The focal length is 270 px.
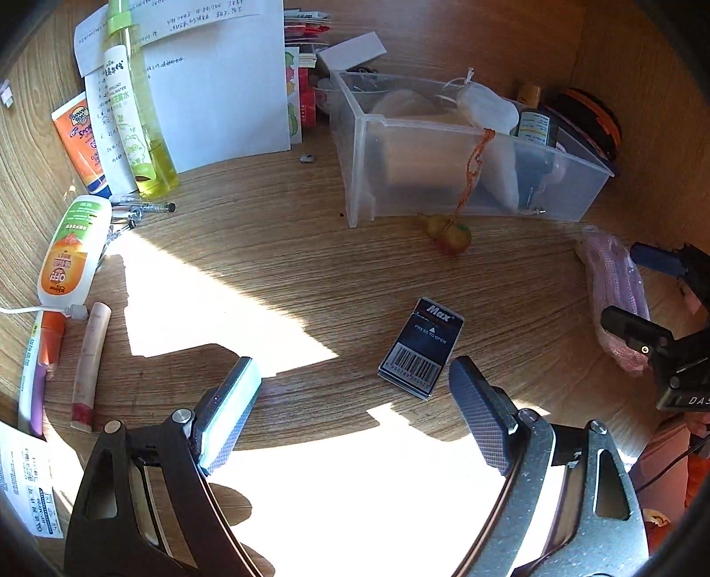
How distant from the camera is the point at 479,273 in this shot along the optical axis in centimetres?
16.4

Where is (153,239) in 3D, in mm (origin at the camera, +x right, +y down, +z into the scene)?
(-158, -38, 168)

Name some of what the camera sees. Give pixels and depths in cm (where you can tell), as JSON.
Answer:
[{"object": "small blue Max box", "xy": [422, 346], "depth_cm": 12.4}, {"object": "clear plastic bin", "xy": [355, 178]}, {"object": "yellow-green spray bottle", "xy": [138, 120]}, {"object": "small charm", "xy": [448, 231], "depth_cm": 16.2}]

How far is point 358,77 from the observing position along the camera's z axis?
217mm

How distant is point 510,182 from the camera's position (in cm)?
16.7

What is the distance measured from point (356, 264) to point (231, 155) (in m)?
0.188

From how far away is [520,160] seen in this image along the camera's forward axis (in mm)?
148

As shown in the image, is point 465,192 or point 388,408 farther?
point 465,192

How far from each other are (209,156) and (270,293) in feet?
0.613

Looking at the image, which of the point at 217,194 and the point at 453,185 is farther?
the point at 217,194

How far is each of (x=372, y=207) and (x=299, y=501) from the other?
0.170m

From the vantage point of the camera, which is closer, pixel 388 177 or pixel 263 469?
pixel 263 469

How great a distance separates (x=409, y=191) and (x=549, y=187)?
12.7cm

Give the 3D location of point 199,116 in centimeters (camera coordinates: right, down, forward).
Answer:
(-14.6, -16.0, 18.8)

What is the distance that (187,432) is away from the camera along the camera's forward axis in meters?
0.061

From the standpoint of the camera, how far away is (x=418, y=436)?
106 millimetres

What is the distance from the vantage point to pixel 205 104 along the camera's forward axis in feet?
0.589

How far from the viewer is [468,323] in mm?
141
